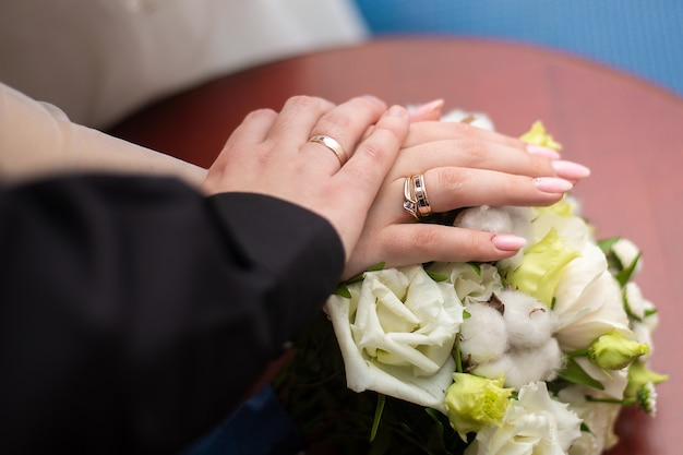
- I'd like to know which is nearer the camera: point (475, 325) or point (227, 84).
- Point (475, 325).
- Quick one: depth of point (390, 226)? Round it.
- About 53 cm.
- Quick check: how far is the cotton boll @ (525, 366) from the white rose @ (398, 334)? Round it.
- About 6 cm.
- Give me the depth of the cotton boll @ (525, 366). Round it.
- About 52 cm.
